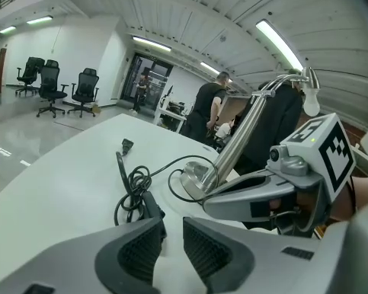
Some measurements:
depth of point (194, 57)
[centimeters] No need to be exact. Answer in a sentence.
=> From the viewpoint of this photo, point (194, 57) is 329 cm away.
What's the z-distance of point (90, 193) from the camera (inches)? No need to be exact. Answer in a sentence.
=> From where the picture was taken, point (90, 193) is about 5 in away.
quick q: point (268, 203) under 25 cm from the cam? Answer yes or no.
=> Yes.
